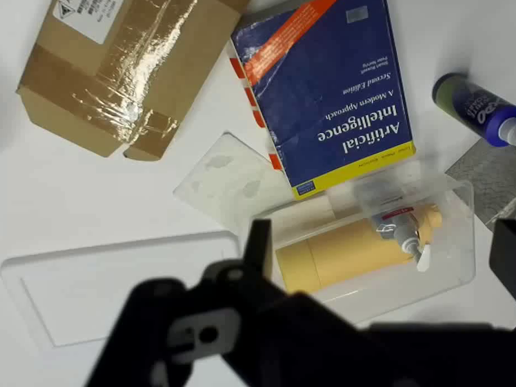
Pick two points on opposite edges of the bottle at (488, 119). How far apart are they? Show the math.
Actual size: about 4.9 cm
Edge pixels: (480, 134), (501, 98)
Size in the image = sqrt((501 - 480)^2 + (134 - 98)^2) = 42 px
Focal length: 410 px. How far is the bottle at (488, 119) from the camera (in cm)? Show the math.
Depth = focal length * actual size / size in the image = 410 * 4.9 / 42 = 47.8 cm
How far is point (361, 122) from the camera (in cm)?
53.7
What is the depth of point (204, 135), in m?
0.55
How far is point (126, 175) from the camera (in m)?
0.55
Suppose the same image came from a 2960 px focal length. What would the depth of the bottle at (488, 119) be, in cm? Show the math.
Depth = focal length * actual size / size in the image = 2960 * 4.9 / 42 = 345.3 cm
